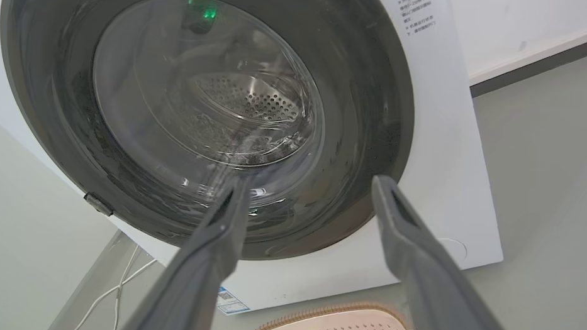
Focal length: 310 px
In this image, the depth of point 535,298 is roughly 50.7cm.
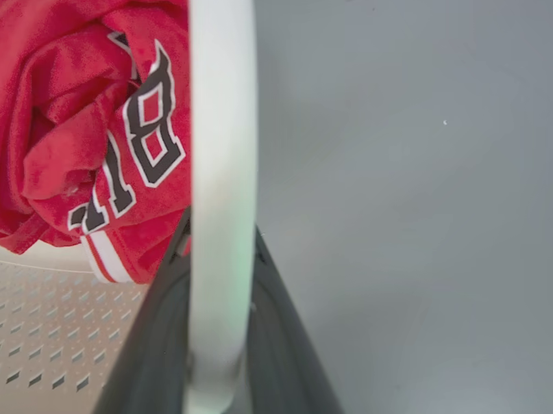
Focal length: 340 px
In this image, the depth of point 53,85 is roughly 15.9cm.
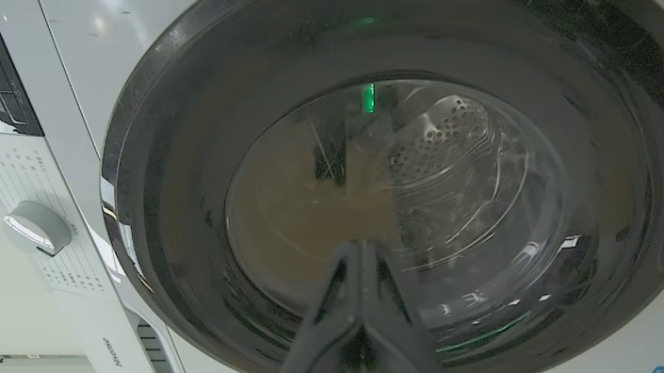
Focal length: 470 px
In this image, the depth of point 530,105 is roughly 35.3cm.
